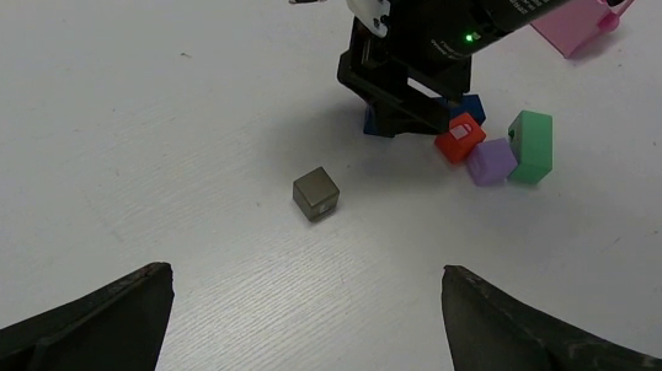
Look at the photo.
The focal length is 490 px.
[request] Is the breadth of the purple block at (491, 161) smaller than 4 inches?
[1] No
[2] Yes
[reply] [2] Yes
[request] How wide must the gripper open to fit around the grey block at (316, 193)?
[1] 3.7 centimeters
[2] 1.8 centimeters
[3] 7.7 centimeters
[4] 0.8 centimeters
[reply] [1] 3.7 centimeters
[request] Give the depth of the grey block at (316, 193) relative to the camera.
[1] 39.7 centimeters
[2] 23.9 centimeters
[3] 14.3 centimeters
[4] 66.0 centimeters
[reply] [1] 39.7 centimeters
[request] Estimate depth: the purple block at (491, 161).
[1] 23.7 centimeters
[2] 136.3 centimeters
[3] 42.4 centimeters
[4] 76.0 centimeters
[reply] [3] 42.4 centimeters
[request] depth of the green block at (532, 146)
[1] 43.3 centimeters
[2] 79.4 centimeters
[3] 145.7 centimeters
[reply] [1] 43.3 centimeters
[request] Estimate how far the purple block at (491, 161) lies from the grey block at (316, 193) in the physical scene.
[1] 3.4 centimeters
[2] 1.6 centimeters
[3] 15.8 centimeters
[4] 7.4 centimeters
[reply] [3] 15.8 centimeters
